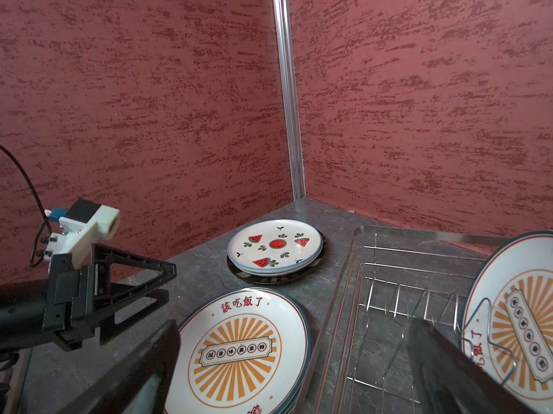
Point (32, 235) sits 49.2 cm from the camera.
The distance from the camera to the sunburst plate at (243, 351) is 33.1 cm.
Point (132, 324) and point (112, 168) differ in depth, and the closer of them is point (132, 324).
Along the camera's viewing axis, point (35, 79) is 44.3 cm out.
The direct distance between point (35, 79) and the sunburst plate at (243, 351) works out to 57.1 cm.
The straight-line distance between point (185, 329) and point (132, 324) is 8.5 cm.
